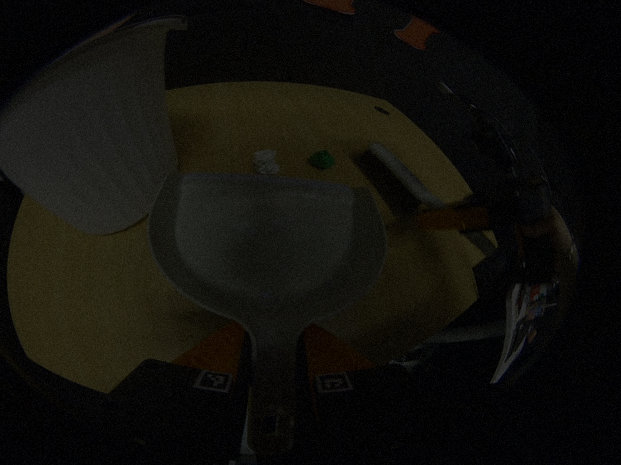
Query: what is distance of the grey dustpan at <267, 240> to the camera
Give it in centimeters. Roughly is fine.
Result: 17 cm
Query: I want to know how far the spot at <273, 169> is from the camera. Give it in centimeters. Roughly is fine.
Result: 32 cm
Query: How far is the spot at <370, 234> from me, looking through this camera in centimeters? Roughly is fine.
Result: 17 cm
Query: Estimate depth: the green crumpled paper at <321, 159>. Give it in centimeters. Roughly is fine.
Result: 34 cm
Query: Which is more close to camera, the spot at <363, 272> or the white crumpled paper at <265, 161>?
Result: the spot at <363, 272>
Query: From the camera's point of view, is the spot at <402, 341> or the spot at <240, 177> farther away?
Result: the spot at <402, 341>
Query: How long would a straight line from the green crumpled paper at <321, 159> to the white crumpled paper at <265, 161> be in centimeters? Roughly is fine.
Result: 10 cm
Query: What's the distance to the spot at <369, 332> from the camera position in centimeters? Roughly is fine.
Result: 25 cm
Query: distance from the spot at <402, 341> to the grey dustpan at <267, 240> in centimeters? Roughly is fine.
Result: 28 cm
